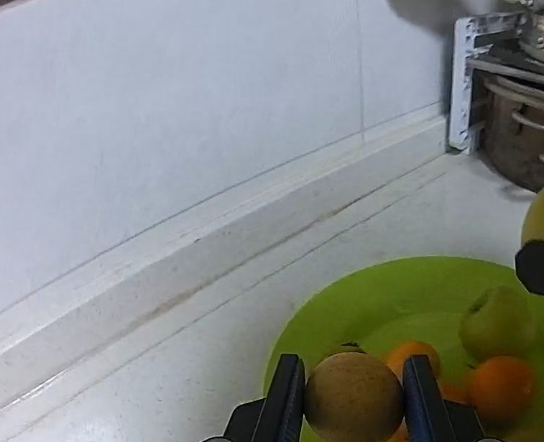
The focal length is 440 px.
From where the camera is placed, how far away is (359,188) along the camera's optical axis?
0.434m

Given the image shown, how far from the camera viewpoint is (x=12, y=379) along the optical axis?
27.7cm

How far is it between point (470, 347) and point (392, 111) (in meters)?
0.286

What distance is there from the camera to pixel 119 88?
0.907 feet

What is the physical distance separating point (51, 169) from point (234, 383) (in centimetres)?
18.6

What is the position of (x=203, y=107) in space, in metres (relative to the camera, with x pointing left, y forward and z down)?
(0.053, 0.320, -0.084)

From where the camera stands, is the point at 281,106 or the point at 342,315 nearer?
the point at 342,315

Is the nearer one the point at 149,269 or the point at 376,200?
the point at 149,269

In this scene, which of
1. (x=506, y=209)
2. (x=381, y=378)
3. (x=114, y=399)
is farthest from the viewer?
(x=506, y=209)

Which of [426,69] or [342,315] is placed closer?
[342,315]

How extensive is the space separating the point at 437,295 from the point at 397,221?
4.52 inches

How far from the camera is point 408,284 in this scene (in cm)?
30.5

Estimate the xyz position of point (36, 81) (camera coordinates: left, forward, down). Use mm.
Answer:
(151, 240, -88)

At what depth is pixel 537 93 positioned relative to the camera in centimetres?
34.7

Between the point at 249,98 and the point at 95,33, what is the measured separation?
0.442 ft

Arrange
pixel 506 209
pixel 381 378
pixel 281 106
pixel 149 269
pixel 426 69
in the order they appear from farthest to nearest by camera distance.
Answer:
pixel 426 69
pixel 506 209
pixel 281 106
pixel 149 269
pixel 381 378

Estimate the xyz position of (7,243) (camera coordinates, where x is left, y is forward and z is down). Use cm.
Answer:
(18.3, 26.3, 1.1)

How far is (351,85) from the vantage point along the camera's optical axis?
15.71 inches

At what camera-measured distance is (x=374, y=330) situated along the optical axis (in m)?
0.286

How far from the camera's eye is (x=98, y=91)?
269 millimetres

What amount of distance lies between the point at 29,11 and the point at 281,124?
0.224m

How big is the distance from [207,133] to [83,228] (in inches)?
4.55

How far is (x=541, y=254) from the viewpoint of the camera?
12.5 cm
